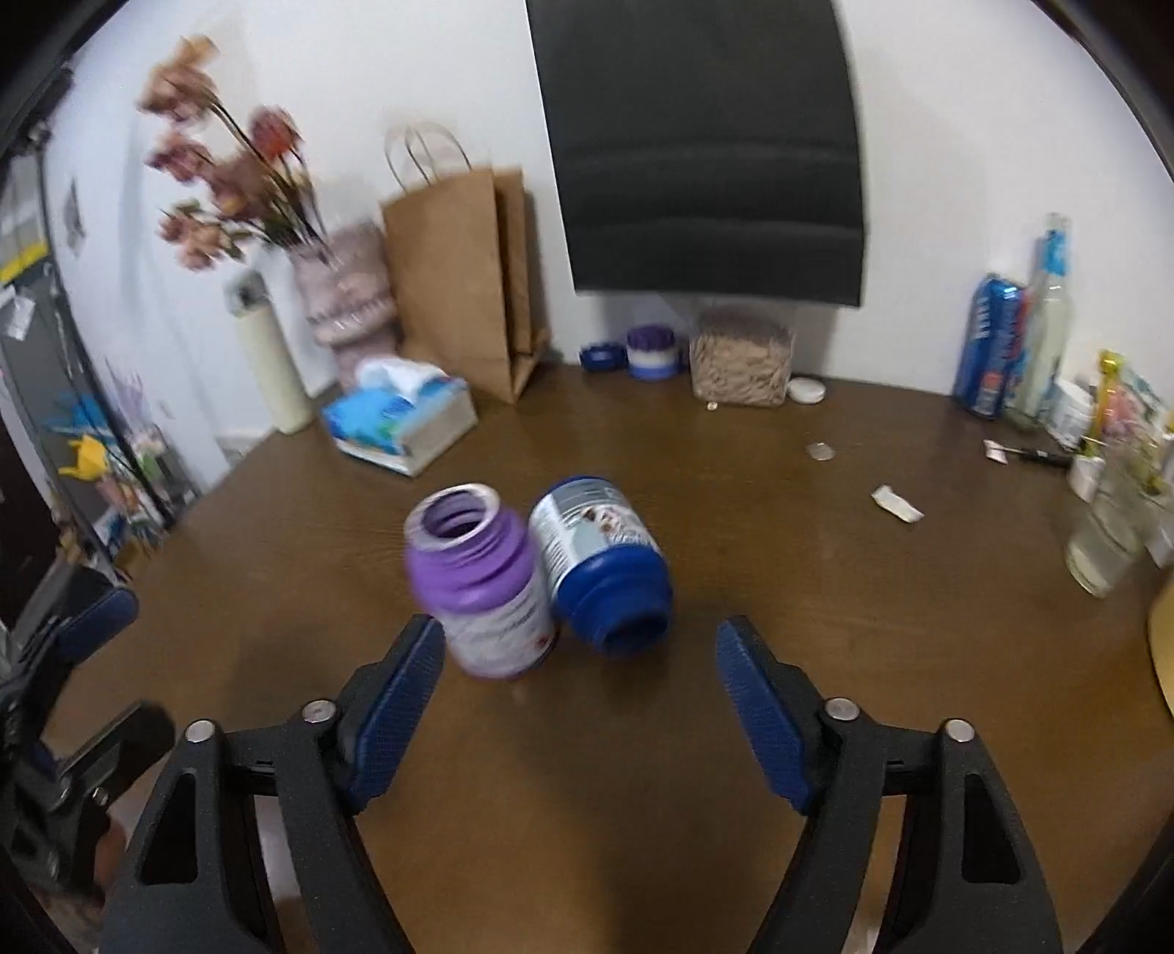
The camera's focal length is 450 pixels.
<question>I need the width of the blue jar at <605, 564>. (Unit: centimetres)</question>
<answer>~5.8 cm</answer>
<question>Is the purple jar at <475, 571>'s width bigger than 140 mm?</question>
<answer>no</answer>
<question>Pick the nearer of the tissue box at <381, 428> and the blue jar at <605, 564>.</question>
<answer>the blue jar</answer>
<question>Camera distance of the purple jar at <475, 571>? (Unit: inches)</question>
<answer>~7.6 in</answer>
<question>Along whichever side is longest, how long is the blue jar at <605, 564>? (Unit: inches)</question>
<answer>~4.0 in</answer>
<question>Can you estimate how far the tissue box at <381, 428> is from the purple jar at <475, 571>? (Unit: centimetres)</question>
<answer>~25.1 cm</answer>
